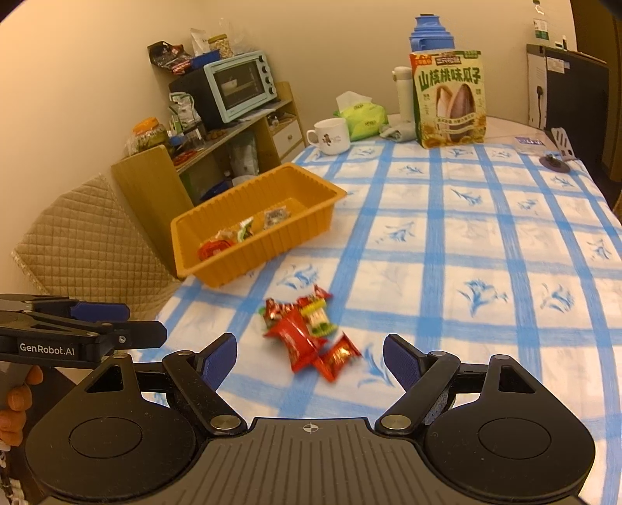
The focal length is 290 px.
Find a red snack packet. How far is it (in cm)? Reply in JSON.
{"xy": [331, 362], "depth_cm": 28.7}
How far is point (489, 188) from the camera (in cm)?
46.2
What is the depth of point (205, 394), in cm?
6.7
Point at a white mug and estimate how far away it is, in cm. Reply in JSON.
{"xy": [331, 134], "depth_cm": 67.4}
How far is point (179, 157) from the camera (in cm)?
95.7
